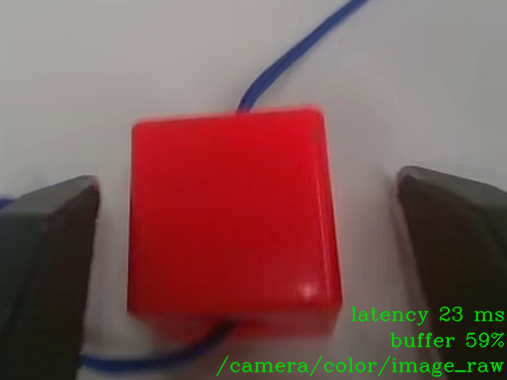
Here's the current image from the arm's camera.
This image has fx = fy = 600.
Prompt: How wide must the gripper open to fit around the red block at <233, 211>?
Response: 0.031 m

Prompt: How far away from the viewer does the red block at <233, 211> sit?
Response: 0.090 m

